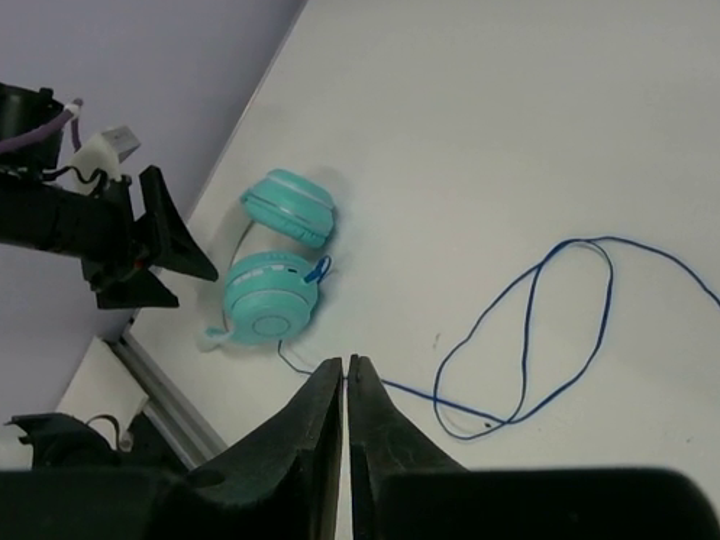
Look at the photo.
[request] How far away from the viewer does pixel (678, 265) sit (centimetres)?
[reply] Approximately 34.0 cm
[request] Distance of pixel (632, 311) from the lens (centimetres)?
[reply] Approximately 34.7 cm
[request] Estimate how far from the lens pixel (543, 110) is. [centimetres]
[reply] Approximately 44.4 cm
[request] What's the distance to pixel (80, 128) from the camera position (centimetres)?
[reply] Approximately 68.9 cm
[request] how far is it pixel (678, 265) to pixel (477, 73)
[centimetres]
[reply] Approximately 25.1 cm
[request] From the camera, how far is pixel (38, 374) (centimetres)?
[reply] Approximately 75.7 cm
